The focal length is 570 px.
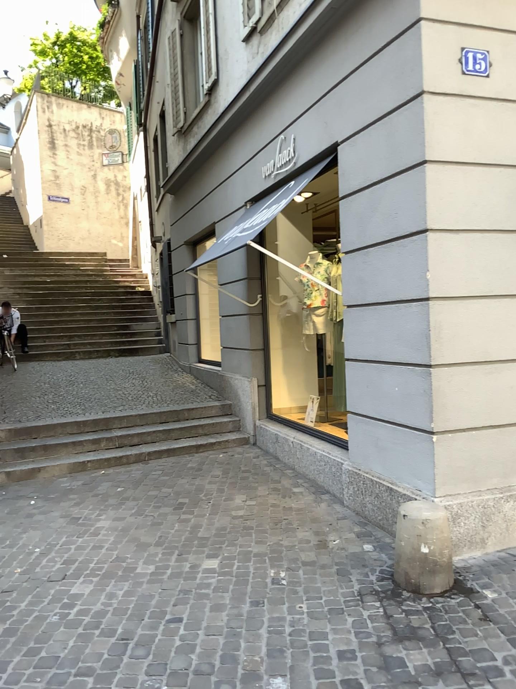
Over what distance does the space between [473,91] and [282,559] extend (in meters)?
3.10

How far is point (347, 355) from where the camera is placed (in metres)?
4.32

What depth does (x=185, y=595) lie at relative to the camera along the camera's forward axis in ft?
10.4

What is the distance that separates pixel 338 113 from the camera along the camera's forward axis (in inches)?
168

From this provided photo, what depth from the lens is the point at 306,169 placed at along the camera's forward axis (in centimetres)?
493

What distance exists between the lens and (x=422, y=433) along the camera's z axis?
3.55 m

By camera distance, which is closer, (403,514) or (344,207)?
(403,514)

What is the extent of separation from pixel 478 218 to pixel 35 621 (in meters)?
3.40

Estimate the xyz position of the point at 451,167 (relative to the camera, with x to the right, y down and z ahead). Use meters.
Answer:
(1.17, -1.06, 3.47)

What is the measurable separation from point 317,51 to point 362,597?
3937 mm

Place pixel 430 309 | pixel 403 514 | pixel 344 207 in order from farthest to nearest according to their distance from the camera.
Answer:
pixel 344 207 → pixel 430 309 → pixel 403 514

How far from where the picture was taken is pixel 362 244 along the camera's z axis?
4.06 meters

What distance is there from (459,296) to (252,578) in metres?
2.09

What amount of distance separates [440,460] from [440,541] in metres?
0.54

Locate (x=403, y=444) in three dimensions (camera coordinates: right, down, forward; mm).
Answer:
(945, 665, 3758)

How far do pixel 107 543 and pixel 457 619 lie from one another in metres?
2.27

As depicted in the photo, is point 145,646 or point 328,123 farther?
point 328,123

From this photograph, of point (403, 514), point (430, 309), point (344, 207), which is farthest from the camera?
point (344, 207)

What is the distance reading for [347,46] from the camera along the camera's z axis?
13.5ft

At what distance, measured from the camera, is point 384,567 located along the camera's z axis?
11.1 ft

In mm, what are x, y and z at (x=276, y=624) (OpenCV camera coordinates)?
(88, 1400, 2850)

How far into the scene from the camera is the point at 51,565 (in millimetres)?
3611
